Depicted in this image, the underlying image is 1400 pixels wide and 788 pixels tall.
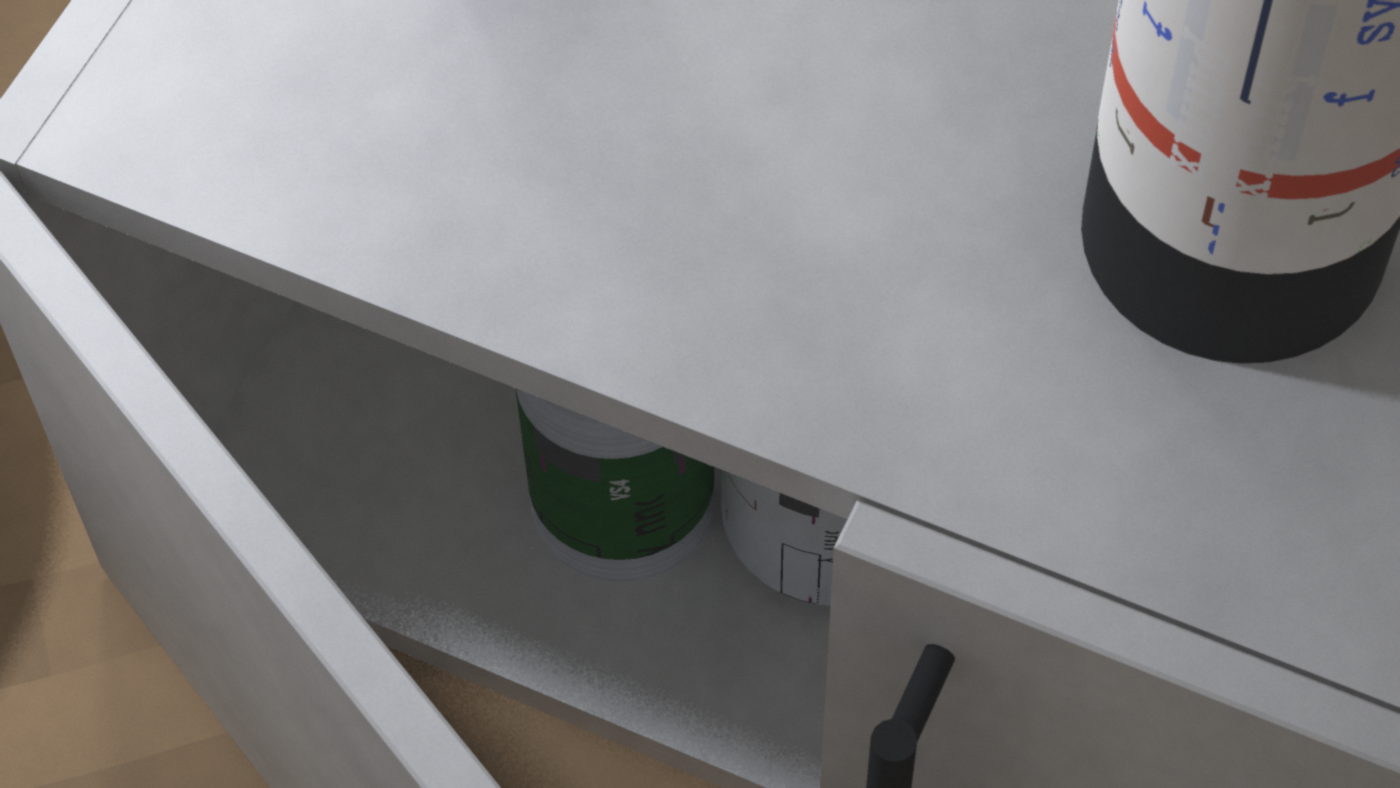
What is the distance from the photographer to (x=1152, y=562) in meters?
0.679

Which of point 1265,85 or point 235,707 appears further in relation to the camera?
point 235,707

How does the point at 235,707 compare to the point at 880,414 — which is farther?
the point at 235,707

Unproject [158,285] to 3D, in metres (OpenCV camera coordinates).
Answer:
(-0.158, -0.032, 0.850)

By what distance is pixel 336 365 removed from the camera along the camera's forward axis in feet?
3.089

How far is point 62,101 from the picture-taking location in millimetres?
752

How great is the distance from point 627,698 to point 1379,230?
30.3 cm

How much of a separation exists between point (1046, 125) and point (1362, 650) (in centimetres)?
16.2

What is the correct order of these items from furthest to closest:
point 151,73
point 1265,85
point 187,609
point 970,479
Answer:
point 187,609 > point 151,73 > point 970,479 > point 1265,85

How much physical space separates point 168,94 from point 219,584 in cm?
12.8

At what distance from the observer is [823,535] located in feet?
2.787

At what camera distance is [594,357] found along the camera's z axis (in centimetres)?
71.0

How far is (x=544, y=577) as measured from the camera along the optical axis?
901mm

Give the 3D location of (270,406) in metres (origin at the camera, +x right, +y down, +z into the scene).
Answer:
(-0.138, 0.004, 0.934)

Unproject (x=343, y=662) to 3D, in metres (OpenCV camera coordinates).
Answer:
(-0.082, 0.062, 0.669)

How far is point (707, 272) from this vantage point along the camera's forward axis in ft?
2.370

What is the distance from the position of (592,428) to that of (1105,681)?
19.8 cm

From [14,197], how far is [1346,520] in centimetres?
33.9

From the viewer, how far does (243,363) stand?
0.933m

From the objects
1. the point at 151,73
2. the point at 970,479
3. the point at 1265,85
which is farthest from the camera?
the point at 151,73

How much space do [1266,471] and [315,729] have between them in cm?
24.5

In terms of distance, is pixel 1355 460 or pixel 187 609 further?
pixel 187 609

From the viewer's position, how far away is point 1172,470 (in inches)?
27.24
